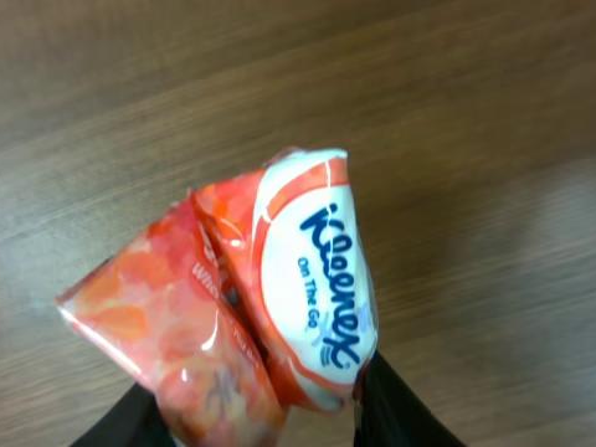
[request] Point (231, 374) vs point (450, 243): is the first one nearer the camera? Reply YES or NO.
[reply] YES.
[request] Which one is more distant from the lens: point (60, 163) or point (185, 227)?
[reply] Point (60, 163).
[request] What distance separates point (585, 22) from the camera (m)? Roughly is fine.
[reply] 0.22 metres.
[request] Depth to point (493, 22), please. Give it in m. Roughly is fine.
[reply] 0.22 metres.
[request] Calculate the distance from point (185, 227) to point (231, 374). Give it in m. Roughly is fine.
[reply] 0.03 metres.
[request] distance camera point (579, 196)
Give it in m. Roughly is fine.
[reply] 0.22 metres.
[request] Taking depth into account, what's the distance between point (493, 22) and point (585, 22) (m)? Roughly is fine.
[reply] 0.05 metres.
